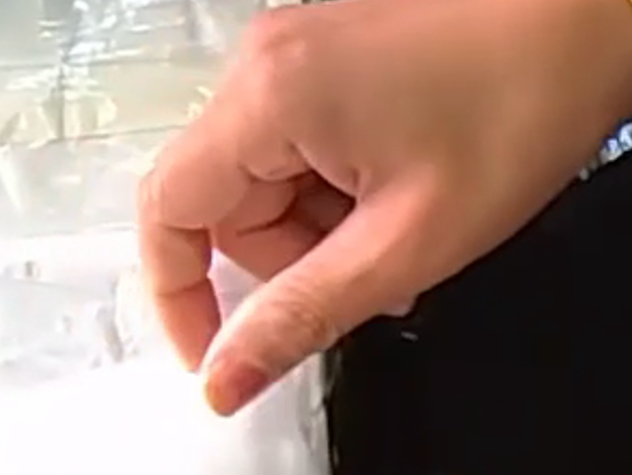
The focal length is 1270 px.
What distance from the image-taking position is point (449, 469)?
22.36 inches

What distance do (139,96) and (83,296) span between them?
0.211ft

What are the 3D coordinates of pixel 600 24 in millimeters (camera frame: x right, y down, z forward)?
(66, -49, 289)

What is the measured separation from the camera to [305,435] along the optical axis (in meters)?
0.35

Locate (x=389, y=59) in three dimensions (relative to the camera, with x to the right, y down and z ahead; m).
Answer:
(0.017, -0.040, 0.288)

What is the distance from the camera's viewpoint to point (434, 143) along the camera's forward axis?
289 millimetres

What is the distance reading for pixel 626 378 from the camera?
557 millimetres

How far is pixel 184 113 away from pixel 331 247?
0.328 ft

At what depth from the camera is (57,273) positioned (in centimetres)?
36.8

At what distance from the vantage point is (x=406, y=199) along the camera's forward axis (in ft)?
0.96

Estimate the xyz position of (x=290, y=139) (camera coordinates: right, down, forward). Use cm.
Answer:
(-0.6, -2.3, 29.2)

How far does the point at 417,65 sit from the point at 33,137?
147mm

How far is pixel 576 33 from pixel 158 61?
14.8 centimetres

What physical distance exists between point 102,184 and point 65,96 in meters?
0.03

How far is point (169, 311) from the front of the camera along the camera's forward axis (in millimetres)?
328

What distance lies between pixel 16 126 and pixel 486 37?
6.38 inches

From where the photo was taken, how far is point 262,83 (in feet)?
0.95

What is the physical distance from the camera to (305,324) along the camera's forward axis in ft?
1.00
